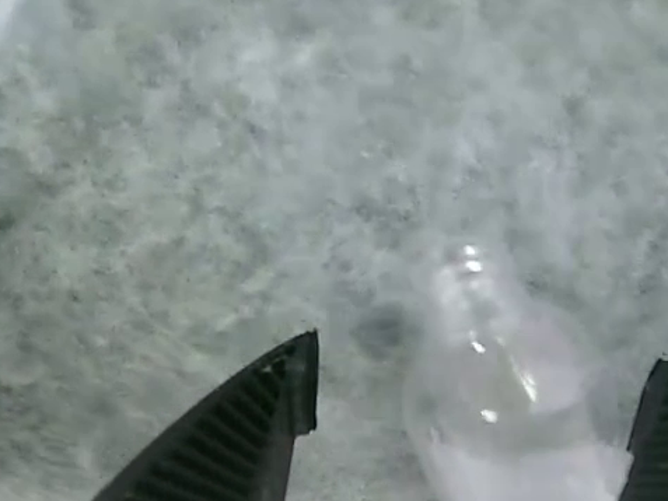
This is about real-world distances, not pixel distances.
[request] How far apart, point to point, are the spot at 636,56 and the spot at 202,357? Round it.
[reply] 4 inches
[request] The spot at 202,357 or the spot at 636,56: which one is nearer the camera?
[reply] the spot at 636,56
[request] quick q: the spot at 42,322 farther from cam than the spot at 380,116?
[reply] yes
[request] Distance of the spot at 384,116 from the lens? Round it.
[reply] 5 inches
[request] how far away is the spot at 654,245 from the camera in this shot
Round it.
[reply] 5 inches
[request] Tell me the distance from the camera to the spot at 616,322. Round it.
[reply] 6 inches
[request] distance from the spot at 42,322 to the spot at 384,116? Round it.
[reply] 3 inches
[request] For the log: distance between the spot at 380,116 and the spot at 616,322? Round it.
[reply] 3 inches
